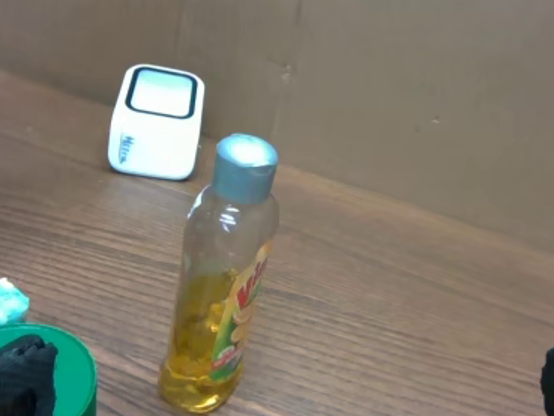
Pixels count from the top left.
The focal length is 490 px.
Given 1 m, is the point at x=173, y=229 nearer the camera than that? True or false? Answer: true
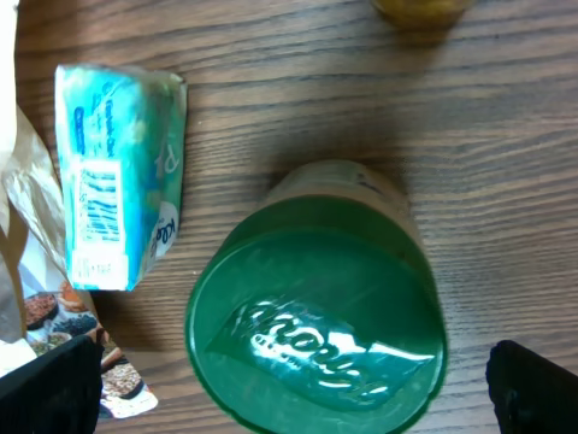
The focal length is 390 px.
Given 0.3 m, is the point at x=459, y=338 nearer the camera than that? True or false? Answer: true
